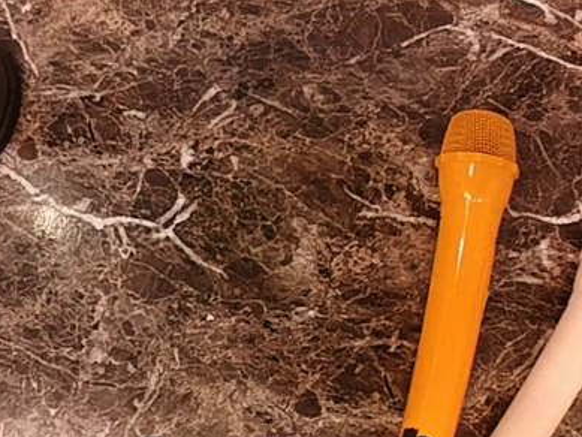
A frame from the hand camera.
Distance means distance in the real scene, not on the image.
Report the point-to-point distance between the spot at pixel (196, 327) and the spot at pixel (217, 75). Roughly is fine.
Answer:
16 cm
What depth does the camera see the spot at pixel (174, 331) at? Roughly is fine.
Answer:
30 cm
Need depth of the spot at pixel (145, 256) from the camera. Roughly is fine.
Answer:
31 cm
